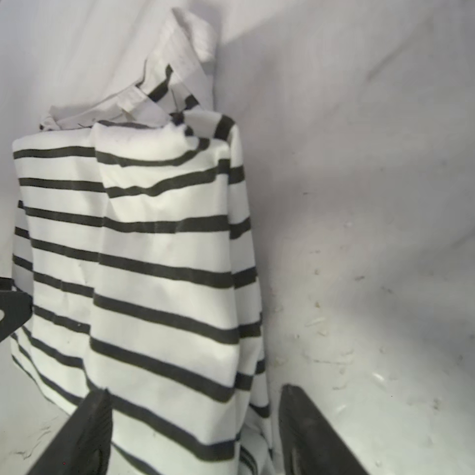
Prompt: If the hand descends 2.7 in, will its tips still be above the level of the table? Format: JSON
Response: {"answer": false}

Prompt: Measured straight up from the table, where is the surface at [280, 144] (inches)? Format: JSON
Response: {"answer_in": 0.0}

